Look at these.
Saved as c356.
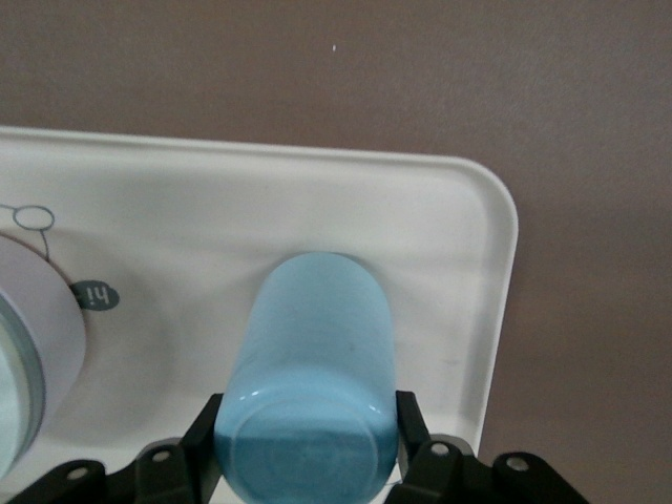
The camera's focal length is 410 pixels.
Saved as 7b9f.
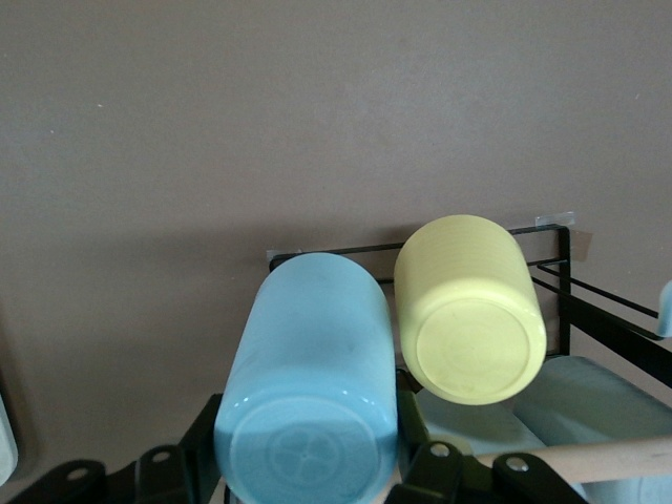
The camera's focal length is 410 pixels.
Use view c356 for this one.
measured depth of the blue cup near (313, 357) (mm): 125
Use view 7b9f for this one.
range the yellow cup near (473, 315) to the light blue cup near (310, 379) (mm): 73
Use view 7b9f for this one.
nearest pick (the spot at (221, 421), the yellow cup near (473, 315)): spot at (221, 421)
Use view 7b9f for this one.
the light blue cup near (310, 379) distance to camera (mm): 117
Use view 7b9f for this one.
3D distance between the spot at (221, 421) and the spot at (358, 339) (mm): 50
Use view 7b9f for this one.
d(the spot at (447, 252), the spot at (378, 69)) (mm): 170
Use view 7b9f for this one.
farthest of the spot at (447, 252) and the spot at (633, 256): spot at (633, 256)
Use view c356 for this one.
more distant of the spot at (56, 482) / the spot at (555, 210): spot at (555, 210)
